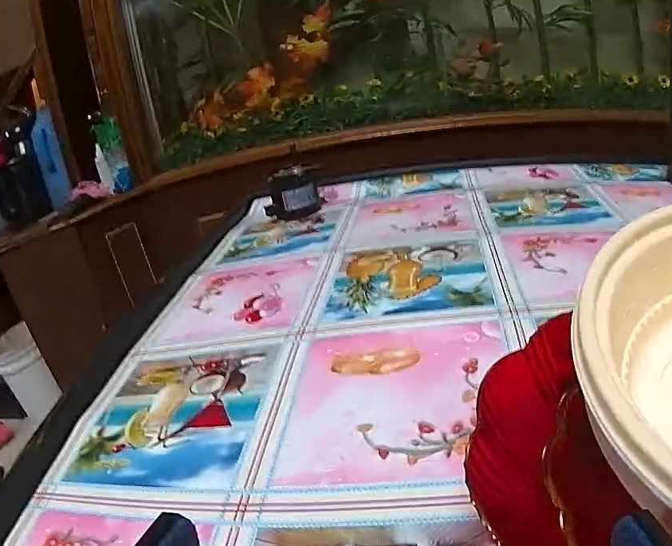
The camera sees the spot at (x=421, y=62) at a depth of 51.2 in.
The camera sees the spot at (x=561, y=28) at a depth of 47.2 in.
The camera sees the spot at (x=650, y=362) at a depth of 5.8 in.
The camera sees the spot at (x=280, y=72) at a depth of 51.8 in.
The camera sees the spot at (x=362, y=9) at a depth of 48.5 in.
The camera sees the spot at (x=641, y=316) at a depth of 6.1 in.
